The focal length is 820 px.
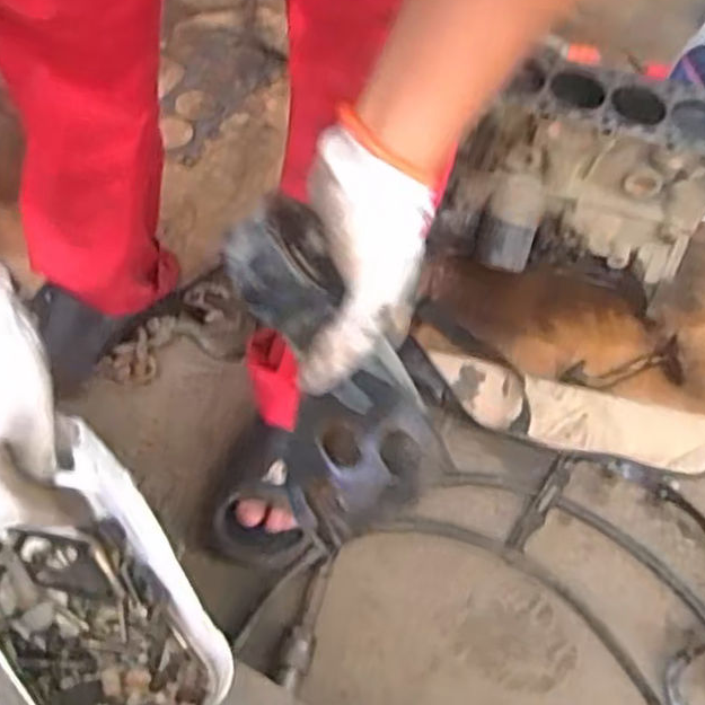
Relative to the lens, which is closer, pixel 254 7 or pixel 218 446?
pixel 218 446

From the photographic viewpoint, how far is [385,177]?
1.491ft

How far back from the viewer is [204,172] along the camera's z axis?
119.1 centimetres

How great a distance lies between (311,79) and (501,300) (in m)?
0.521

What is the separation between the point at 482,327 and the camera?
1.111 m

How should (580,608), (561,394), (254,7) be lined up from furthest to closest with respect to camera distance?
1. (254,7)
2. (561,394)
3. (580,608)

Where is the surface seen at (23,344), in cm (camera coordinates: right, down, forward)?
(-17.0, -0.4, 41.0)

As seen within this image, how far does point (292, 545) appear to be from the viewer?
0.883m

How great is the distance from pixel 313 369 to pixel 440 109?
0.158 m

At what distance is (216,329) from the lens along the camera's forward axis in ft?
3.411

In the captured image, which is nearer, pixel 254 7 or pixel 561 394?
pixel 561 394

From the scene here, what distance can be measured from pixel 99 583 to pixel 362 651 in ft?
1.195

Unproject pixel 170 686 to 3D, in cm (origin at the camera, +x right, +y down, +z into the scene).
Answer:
(-13.0, 23.3, 58.0)

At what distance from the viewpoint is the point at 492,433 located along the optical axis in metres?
1.015

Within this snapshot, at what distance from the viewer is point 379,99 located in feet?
1.469

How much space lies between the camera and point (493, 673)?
86.7 cm

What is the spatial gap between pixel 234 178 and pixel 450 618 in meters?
0.676

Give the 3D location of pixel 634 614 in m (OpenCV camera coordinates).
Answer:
(0.298, 0.279, 0.927)

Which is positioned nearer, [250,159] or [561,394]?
[561,394]

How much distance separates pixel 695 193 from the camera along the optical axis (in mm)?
1047

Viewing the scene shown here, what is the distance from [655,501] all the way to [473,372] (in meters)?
0.255

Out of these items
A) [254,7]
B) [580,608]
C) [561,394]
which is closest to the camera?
[580,608]

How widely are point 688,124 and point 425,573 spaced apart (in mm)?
630
